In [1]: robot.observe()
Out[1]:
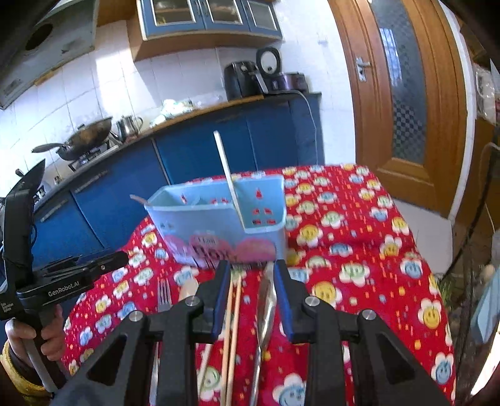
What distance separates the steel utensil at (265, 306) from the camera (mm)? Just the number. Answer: 199
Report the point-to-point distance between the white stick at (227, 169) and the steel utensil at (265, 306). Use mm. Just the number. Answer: 177
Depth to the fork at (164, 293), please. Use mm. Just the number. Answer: 241
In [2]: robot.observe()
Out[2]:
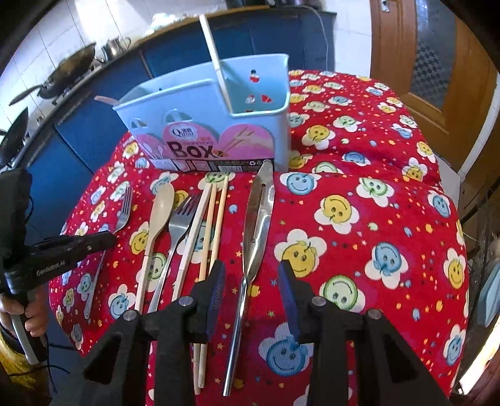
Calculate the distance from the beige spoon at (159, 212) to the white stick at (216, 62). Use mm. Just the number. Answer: 163
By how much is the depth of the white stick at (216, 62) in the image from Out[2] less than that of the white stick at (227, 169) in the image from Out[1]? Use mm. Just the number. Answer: 107
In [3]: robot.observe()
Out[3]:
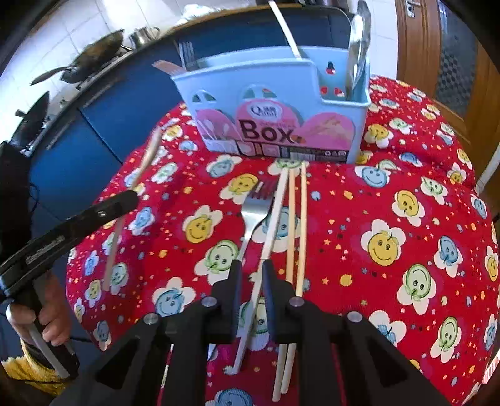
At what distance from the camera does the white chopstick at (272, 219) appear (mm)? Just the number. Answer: 150
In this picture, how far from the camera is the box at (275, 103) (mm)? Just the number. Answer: 140
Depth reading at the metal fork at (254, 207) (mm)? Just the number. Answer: 161
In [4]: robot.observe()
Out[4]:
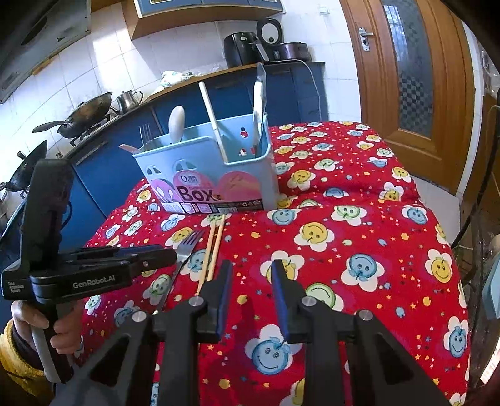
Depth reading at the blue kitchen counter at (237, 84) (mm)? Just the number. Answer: 756
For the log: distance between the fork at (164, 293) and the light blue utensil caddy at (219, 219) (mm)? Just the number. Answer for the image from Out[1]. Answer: 144
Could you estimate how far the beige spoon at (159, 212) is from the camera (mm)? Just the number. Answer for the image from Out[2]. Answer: 179
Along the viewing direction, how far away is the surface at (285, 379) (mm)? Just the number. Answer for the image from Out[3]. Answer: 87
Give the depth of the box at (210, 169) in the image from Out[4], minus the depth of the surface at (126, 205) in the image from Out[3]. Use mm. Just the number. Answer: 65
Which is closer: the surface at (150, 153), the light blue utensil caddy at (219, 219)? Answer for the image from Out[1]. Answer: light blue utensil caddy at (219, 219)
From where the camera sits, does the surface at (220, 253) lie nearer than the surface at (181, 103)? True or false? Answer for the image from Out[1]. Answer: true
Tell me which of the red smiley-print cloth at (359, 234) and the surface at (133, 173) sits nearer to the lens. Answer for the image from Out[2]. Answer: red smiley-print cloth at (359, 234)
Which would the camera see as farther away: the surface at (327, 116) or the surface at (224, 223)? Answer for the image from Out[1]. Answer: surface at (327, 116)
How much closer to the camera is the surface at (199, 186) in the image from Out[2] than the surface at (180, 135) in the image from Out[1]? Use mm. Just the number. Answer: 489
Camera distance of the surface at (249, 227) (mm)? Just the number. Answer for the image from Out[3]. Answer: 156
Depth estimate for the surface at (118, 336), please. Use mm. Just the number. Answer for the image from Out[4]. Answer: 49
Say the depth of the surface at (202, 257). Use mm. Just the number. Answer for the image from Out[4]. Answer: 199
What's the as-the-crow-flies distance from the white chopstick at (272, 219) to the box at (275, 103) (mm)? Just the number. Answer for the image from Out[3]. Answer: 97
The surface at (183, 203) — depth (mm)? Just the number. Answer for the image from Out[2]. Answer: 188
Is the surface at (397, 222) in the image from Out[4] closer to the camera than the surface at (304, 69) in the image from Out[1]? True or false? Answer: true
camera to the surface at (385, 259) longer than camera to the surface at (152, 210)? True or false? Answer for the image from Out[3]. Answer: false
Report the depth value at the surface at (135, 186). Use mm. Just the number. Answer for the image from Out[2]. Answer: 228
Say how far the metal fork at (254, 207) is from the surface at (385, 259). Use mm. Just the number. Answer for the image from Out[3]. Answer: 115
